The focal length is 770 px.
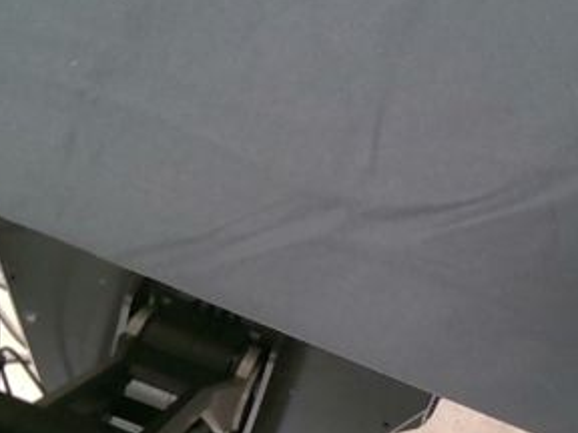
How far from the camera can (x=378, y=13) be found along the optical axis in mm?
263

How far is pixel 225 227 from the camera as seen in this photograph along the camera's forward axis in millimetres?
296

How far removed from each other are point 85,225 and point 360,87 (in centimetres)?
11.7

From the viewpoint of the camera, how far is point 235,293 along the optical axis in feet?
0.99

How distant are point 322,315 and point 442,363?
0.167ft

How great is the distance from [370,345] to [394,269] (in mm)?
33

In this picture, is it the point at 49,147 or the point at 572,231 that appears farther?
the point at 49,147

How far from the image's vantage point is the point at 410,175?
277mm

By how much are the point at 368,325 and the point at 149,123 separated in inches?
4.32

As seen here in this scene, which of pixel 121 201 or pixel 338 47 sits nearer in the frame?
pixel 338 47

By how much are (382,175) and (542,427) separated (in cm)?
12.1

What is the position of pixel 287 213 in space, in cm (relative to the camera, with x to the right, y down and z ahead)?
(0.0, -0.1, 29.0)

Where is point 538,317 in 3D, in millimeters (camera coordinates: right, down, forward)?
(95, 38, 282)

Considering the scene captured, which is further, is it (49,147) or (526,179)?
(49,147)

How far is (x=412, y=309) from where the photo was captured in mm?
292

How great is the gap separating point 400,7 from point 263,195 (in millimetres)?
82

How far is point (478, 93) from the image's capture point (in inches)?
10.39

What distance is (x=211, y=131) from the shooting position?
28.7 cm

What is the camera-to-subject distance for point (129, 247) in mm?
304

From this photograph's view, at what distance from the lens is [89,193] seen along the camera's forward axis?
302 mm

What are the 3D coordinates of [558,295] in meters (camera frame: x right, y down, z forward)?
(0.101, 0.029, 0.278)
